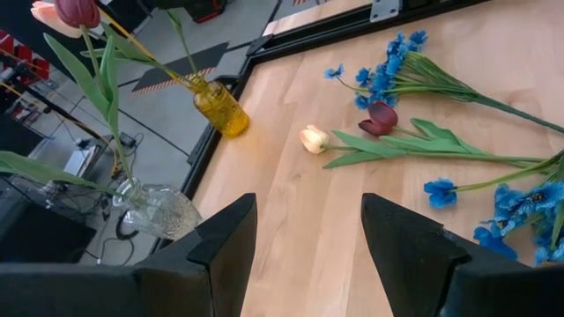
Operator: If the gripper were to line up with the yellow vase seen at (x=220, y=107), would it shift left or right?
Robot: Left
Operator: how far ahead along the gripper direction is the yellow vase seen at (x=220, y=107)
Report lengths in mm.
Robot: 412 millimeters
